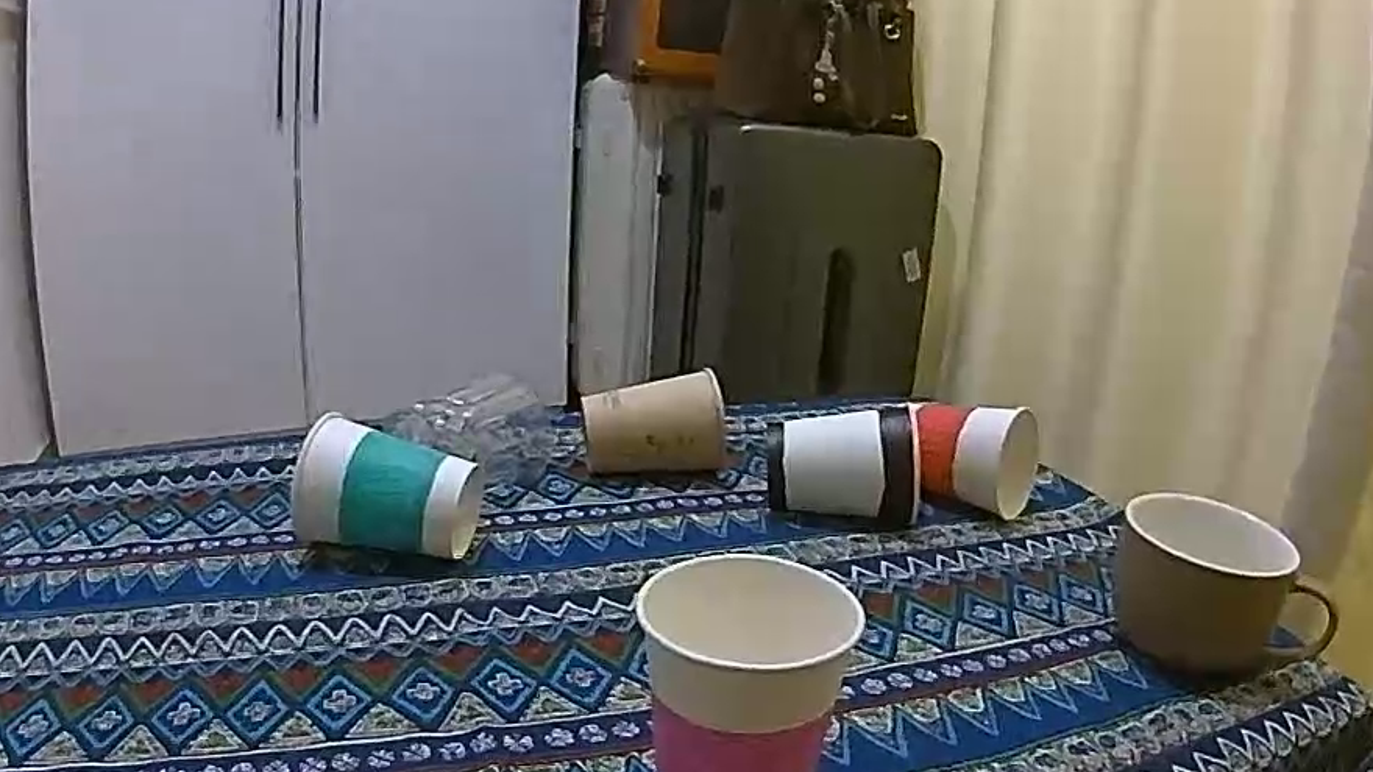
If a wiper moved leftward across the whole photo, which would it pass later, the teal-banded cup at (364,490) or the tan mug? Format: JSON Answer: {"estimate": "the teal-banded cup"}
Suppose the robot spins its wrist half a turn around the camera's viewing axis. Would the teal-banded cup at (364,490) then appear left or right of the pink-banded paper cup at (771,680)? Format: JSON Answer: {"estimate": "right"}
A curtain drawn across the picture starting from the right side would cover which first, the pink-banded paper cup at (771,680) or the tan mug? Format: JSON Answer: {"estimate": "the tan mug"}
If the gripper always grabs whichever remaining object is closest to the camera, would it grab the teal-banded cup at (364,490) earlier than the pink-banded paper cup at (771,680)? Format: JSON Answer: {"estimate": "no"}
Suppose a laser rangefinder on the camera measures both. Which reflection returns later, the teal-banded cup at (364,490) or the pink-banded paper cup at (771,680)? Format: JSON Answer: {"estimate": "the teal-banded cup"}
